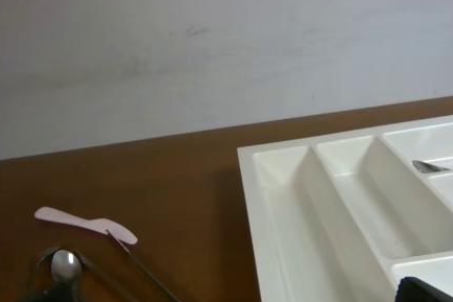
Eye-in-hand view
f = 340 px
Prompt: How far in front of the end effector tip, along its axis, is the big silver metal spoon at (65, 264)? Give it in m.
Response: Roughly 0.197 m ahead of the tips.

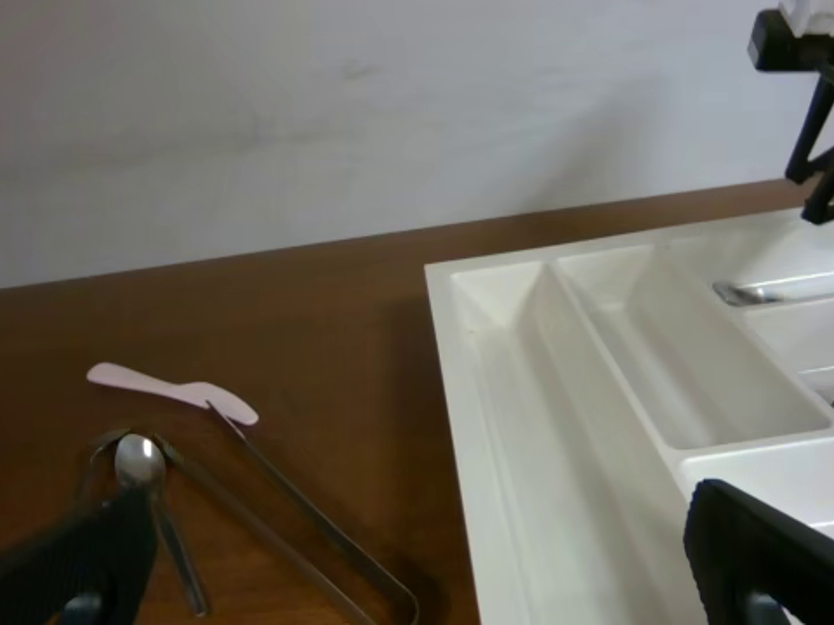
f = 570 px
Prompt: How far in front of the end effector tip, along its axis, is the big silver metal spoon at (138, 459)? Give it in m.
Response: Roughly 0.197 m ahead of the tips.

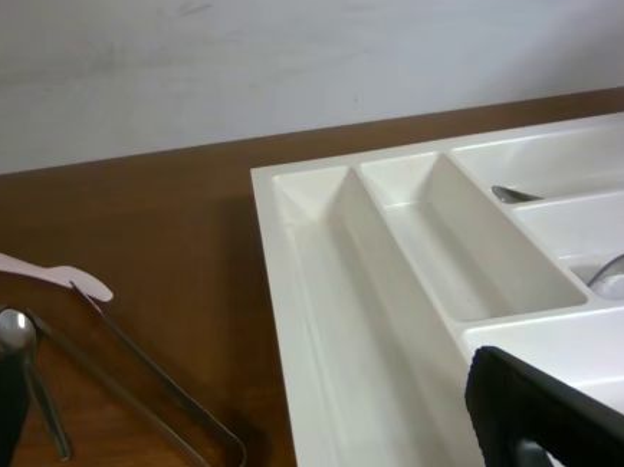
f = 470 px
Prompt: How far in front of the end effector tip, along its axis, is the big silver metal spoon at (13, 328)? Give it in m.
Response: Roughly 0.198 m ahead of the tips.

